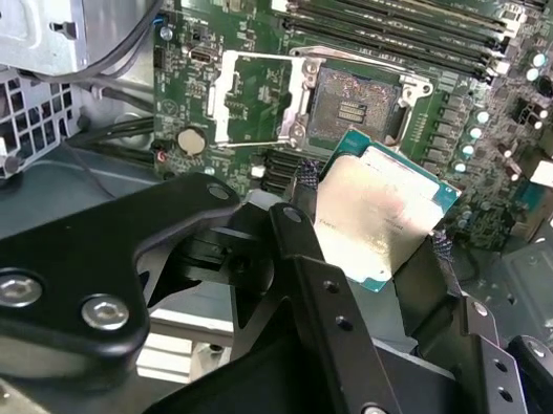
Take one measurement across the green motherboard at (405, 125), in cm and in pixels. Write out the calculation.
Real span ≈ 29.2 cm
Edges: (155, 125), (548, 125)
Apparent span = 548 - 155 = 393 px
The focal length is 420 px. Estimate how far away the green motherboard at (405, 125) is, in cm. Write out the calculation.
Distance = focal length * real span / apparent span = 420 * 29.2 / 393 = 31.2 cm
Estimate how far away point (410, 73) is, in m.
0.287
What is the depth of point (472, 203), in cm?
34.6
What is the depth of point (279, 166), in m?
0.326
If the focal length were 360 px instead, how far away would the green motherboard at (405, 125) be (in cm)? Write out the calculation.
Distance = focal length * real span / apparent span = 360 * 29.2 / 393 = 26.7 cm
